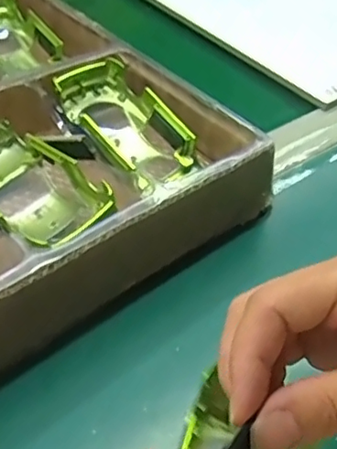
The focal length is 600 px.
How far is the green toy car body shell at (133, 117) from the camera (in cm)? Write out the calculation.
Endpoints: (72, 67), (181, 176)
Real size ≈ 10.6 cm
Size in the image = sqrt((181 - 72)^2 + (176 - 67)^2) = 154 px
Distance from the camera = focal length * real size / size in the image = 600 * 10.6 / 154 = 41.3 cm
